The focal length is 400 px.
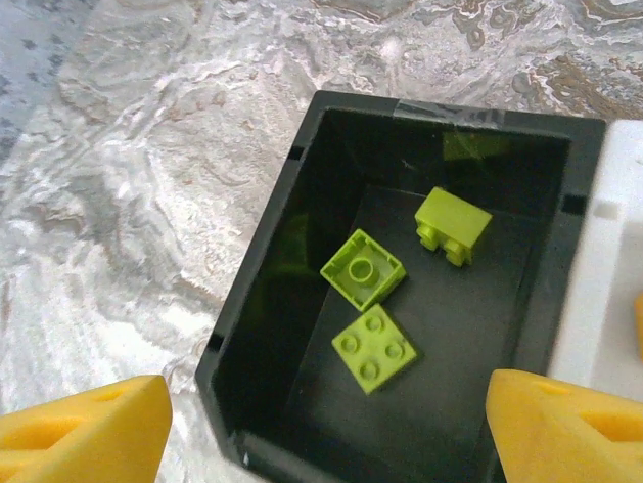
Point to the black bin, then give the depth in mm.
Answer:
(446, 116), 161 mm

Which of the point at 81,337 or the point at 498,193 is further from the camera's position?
the point at 81,337

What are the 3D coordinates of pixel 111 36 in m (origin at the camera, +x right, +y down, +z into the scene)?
(-0.220, -0.215, 0.416)

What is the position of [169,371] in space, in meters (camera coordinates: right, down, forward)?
(-0.099, 0.085, 0.260)

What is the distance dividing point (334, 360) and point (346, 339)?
26 millimetres

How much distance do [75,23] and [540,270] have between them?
1.922ft

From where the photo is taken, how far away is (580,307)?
0.405 feet

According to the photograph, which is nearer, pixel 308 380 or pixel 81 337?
pixel 308 380

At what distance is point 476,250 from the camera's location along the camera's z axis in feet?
0.699

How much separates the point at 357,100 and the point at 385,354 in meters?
0.118

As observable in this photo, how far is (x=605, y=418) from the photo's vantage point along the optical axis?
0.229 feet

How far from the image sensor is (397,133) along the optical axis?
18.0 centimetres

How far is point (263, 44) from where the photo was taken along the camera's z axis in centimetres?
32.9

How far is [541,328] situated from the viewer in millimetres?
125

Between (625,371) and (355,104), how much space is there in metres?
0.169

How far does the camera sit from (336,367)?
0.220m

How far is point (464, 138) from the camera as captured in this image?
0.539 ft

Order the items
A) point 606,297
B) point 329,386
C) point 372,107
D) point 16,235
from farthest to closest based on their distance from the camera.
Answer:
point 16,235
point 329,386
point 372,107
point 606,297
